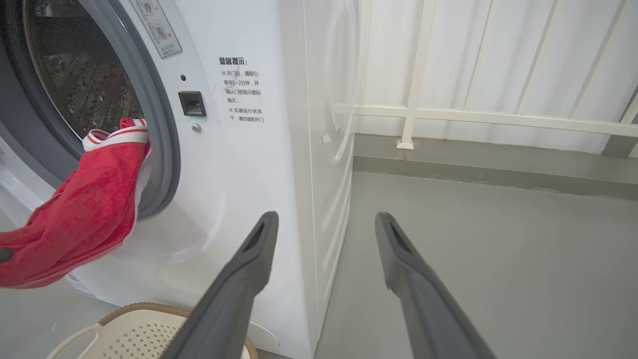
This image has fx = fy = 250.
estimated depth of the surface at x=413, y=83	0.85 metres.
the surface at x=395, y=202 distance from viewpoint	0.80 metres.
the surface at x=202, y=251 z-depth	0.31 metres.
the surface at x=494, y=335 or the surface at x=573, y=158 nearer camera	The surface at x=494, y=335.
viewer distance to the surface at x=524, y=140	0.97 metres.
viewer distance to the surface at x=388, y=131	1.02 metres.
